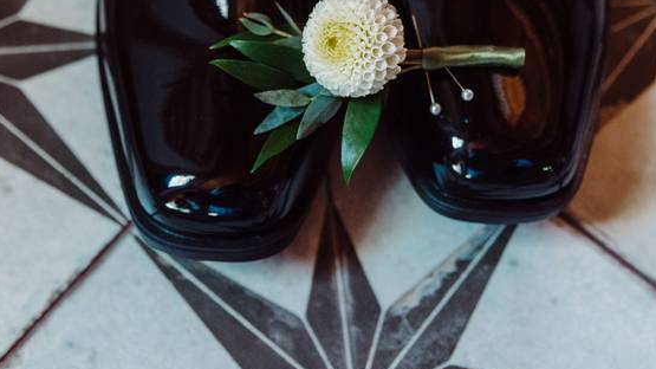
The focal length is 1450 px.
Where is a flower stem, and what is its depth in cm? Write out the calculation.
Position in the image: (466, 58)
Endpoints: (406, 58), (525, 57)
Span in pixels = √((525 − 406)² + (58 − 57)²) = 119 px
Real span ≈ 5.5 cm
Depth = focal length × real span / span in pixels = 1450 × 5.5 / 119 = 67.0 cm
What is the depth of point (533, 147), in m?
0.681
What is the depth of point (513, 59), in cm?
66.8
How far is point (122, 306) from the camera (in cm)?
72.9
